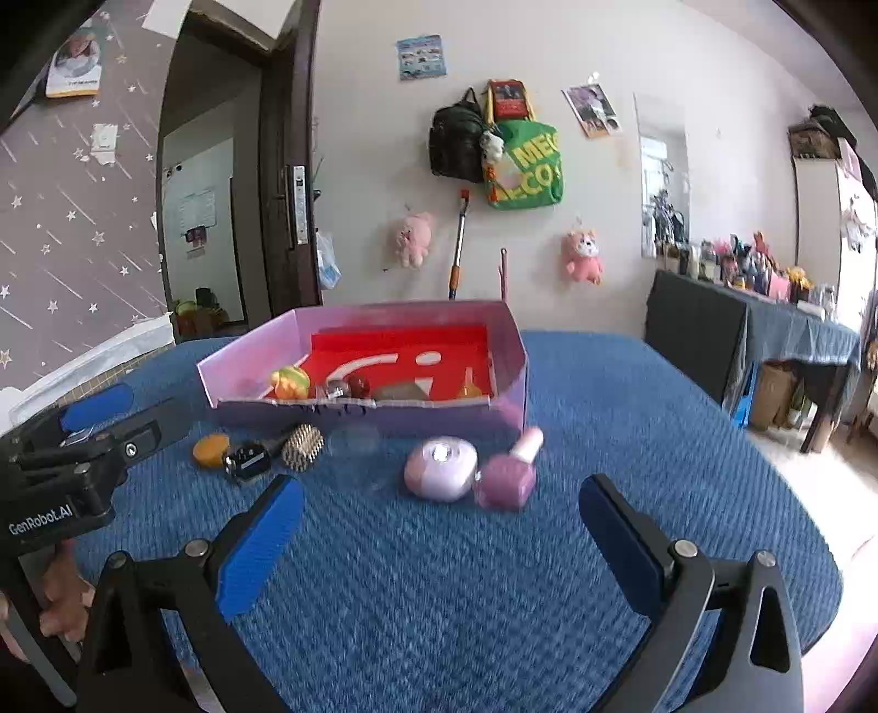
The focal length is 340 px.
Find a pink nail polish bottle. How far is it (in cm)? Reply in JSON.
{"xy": [504, 484], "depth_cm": 20.0}
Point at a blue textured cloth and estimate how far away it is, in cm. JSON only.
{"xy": [394, 603], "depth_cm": 14.2}
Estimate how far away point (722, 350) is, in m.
0.864
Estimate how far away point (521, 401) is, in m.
0.258
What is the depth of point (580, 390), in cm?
34.3
